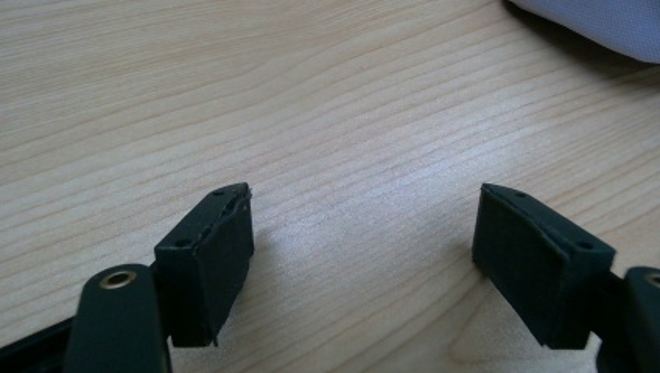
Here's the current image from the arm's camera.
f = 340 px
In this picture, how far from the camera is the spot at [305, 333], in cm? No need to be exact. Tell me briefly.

The spot at [305, 333] sits 10 cm from the camera.

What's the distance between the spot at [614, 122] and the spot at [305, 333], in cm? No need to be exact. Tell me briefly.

The Euclidean distance from the spot at [614, 122] to the spot at [305, 333] measures 14 cm.

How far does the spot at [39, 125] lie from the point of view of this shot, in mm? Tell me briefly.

Measured from the camera, the spot at [39, 125] is 133 mm away.

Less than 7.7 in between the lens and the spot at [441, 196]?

Yes.

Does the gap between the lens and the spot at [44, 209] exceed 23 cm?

No.

